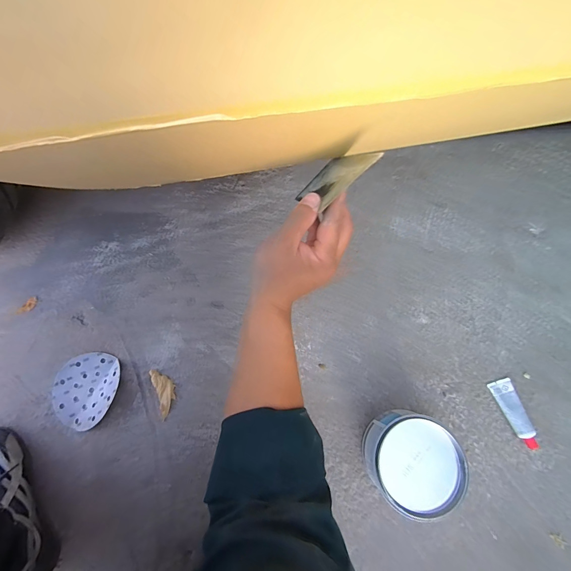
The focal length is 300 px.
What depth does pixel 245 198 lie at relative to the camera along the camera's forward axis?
0.71 m

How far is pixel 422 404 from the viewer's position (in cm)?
59.5

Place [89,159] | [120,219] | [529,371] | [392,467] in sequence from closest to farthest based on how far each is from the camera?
[89,159] < [392,467] < [529,371] < [120,219]

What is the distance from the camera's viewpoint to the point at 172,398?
0.60 meters

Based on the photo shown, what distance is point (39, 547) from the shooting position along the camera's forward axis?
0.49 metres

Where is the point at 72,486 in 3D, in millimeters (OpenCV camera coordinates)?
(-396, 373, 559)

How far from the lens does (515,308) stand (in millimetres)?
640

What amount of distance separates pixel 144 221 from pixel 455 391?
763 mm

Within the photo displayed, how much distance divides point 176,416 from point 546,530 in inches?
28.23

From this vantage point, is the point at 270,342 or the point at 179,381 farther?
the point at 179,381

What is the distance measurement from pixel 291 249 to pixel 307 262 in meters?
0.02

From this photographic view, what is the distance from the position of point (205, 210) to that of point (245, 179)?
0.12 m

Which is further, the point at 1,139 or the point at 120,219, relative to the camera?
the point at 120,219

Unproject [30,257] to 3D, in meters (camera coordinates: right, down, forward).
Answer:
(-0.571, -0.063, 0.674)

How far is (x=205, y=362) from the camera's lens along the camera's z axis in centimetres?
61.4

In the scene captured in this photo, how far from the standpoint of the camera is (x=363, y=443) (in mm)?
574

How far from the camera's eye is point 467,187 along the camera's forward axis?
0.73m

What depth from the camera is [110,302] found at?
647mm

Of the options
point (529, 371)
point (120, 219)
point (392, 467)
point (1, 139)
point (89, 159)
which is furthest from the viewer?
point (120, 219)

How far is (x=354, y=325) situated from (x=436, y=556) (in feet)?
1.40

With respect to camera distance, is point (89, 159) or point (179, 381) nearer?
point (89, 159)

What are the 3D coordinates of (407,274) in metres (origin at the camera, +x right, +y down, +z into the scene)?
(0.270, -0.024, 0.664)

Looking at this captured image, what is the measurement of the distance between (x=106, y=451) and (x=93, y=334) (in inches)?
9.04
